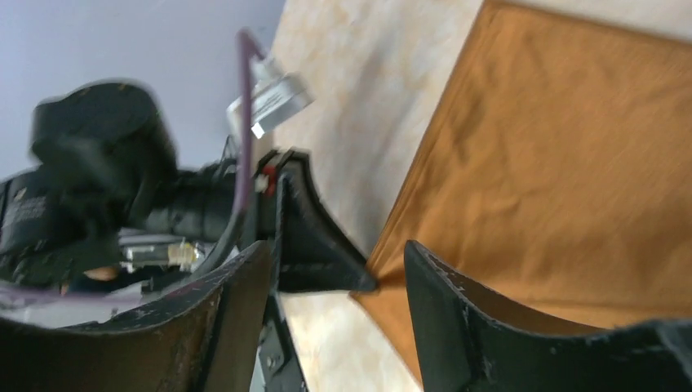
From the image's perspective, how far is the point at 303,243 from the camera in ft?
0.841

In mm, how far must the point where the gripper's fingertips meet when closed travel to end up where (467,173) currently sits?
112

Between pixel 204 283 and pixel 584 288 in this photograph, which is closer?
pixel 204 283

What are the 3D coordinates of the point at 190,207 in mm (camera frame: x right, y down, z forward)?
(-107, 6, 242)

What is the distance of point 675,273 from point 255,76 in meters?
0.230

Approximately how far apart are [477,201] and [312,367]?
11.72 inches

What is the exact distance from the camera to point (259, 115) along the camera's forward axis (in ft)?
0.730

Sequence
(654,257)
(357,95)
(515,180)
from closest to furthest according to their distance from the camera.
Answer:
1. (654,257)
2. (515,180)
3. (357,95)

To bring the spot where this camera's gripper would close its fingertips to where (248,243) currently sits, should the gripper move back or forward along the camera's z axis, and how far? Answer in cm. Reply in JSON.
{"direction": "forward", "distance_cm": 9.0}

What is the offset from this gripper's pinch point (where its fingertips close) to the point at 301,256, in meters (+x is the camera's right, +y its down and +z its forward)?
(-0.029, 0.022, 0.111)

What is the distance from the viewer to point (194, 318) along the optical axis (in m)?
0.072

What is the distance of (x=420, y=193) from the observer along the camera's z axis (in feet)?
0.822

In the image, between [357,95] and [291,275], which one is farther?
[357,95]

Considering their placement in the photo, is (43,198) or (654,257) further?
(43,198)

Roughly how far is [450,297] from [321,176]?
0.302 metres

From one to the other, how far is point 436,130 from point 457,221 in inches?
2.48

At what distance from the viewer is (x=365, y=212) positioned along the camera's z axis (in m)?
0.316

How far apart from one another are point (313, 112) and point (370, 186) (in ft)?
0.435

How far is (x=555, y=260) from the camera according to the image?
176 mm

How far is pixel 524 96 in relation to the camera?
189 mm

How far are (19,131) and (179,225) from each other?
0.455 m

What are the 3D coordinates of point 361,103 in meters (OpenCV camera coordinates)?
(0.014, -0.085, 0.317)

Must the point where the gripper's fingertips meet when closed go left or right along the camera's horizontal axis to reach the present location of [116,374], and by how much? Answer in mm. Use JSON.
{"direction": "left", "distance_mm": 29}

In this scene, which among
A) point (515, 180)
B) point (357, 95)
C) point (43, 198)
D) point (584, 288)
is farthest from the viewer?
point (357, 95)

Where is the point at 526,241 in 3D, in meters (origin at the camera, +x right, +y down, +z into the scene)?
(0.096, 0.023, 0.187)

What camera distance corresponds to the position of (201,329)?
7.3 centimetres

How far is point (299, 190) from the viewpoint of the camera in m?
0.245
